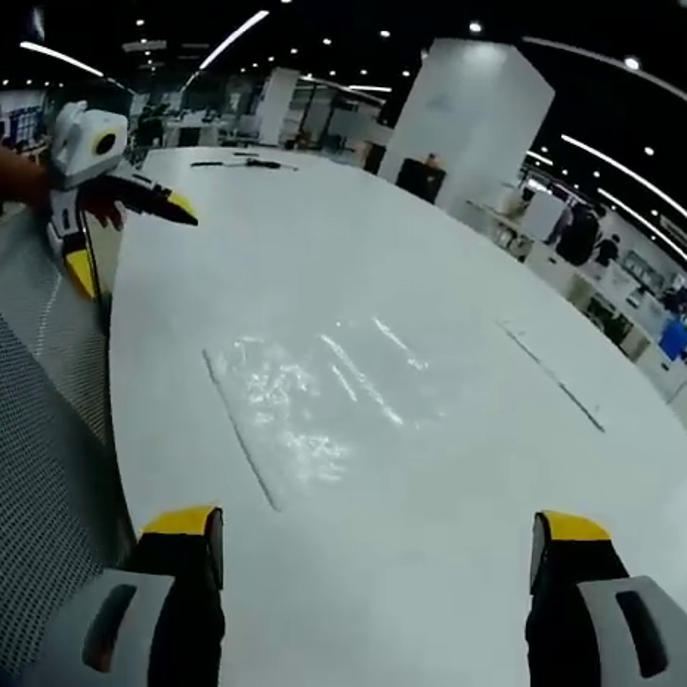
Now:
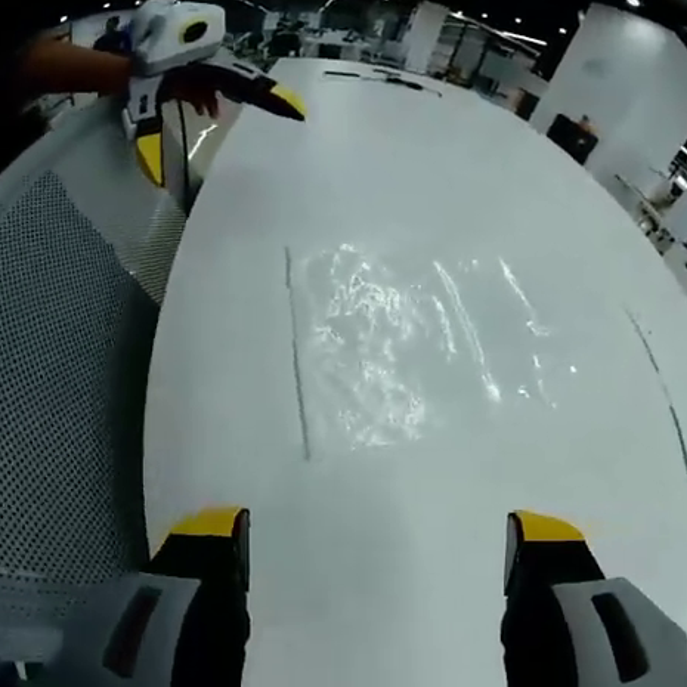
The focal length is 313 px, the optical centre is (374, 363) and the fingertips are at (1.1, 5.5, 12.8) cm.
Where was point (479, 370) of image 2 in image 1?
[381, 408]
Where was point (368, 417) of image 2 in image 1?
[310, 468]
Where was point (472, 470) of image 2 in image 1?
[404, 485]
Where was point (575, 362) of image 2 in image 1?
[462, 380]
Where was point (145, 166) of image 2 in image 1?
[77, 281]
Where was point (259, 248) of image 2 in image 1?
[180, 352]
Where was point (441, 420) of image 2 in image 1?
[365, 456]
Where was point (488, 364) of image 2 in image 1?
[387, 402]
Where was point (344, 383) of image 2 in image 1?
[283, 446]
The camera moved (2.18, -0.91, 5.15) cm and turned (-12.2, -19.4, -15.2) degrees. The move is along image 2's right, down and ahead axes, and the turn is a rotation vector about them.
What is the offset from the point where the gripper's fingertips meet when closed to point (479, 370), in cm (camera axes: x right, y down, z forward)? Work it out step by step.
Match in image 1: (381, 408)
Lens distortion: too large to triangulate
Estimated depth ≈ 23.5 cm
Right of the camera ≈ 8.2 cm
Down from the camera ≈ 0.5 cm
Offset = (right, down, depth) - fingertips = (8.2, 0.5, 23.5) - (1.1, 5.5, 12.8) = (7.1, -5.0, 10.7) cm
Between the fingers? no
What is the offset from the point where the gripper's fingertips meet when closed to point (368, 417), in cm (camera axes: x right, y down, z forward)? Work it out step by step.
Match in image 1: (310, 468)
Lens distortion: too large to triangulate
Estimated depth ≈ 19.6 cm
Right of the camera = (x - centre x) × depth / focal length = (368 - 374) × 19.6 / 313 = -0.4 cm
Down from the camera = (y - centre y) × depth / focal length = (417 - 363) × 19.6 / 313 = 3.4 cm
Offset = (right, down, depth) - fingertips = (-0.4, 3.4, 19.6) - (1.1, 5.5, 12.8) = (-1.5, -2.1, 6.8) cm
Between the fingers? no
